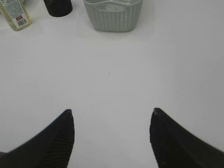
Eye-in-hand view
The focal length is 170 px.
**Question:** Quick one: lateral offset from the jaws to the basket at (113,15) (centimetres)?
**Answer:** Right by 1.4cm

**Question:** Distance the end effector must still advance to draw even with the basket at (113,15) (centimetres)?
**Answer:** 35.2cm

